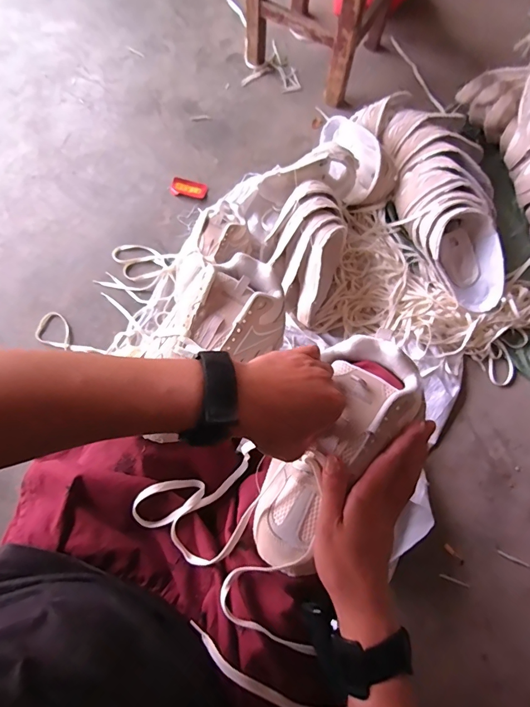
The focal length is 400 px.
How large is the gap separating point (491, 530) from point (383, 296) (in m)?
0.567

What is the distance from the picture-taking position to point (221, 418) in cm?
26.1

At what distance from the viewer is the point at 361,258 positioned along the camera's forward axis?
3.267 ft

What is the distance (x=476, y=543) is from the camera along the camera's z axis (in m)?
0.867

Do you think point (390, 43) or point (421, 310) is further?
point (390, 43)

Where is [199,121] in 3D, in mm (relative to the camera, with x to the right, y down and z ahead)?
(-179, -635, 1100)

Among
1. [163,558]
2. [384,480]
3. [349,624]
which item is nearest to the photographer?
[349,624]

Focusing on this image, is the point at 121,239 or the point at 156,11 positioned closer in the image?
the point at 121,239

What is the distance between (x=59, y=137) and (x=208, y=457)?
1.054 m

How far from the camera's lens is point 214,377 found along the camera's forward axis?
27.7 cm

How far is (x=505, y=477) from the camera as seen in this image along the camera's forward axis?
0.900 metres

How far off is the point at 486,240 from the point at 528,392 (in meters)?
0.367

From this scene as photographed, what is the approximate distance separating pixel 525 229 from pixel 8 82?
57.10 inches

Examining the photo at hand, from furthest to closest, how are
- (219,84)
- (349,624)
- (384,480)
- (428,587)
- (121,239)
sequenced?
(219,84) → (121,239) → (428,587) → (384,480) → (349,624)

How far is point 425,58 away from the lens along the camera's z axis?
3.891 feet

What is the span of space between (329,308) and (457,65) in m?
0.875

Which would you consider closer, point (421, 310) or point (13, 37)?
point (421, 310)

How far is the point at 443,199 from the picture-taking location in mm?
901

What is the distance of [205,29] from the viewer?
1.190 meters

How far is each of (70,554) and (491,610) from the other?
2.774 ft

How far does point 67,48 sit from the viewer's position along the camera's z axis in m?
1.144

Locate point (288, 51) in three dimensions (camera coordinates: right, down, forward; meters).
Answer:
(0.069, -0.880, 1.174)

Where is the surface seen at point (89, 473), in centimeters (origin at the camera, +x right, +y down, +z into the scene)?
(-18.4, 12.6, 42.4)
